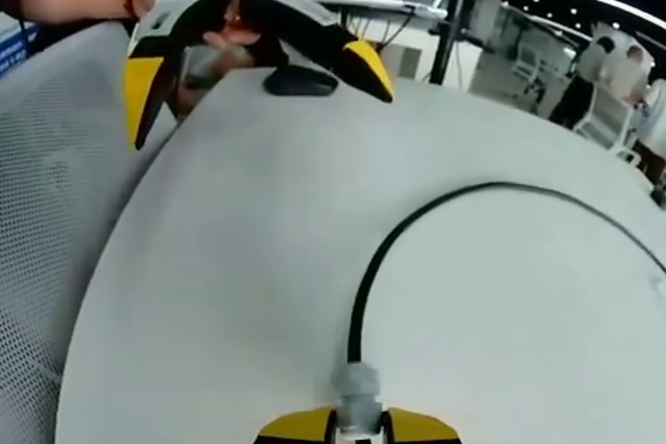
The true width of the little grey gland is 16 millimeters.
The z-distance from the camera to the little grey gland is 110 millimeters.
